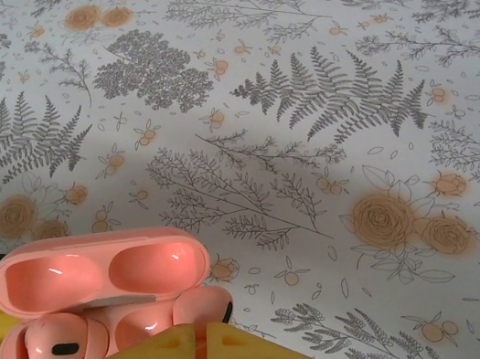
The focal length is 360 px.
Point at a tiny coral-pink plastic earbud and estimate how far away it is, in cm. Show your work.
Pixel: (56, 338)
Endpoints: (25, 343), (86, 343)
Size in pixels = 86 - 25 = 61 px
True size: about 1.6 cm
Depth = focal length * true size / size in pixels = 360 * 1.6 / 61 = 9.4 cm
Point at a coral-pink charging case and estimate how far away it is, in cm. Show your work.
Pixel: (90, 274)
Endpoints: (15, 326), (205, 250)
Size in pixels = sqrt((205 - 15)^2 + (326 - 250)^2) = 205 px
True size: about 5.8 cm
Depth = focal length * true size / size in pixels = 360 * 5.8 / 205 = 10.2 cm
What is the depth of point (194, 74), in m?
0.335
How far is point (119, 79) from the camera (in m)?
0.347
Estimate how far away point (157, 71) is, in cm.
34.4
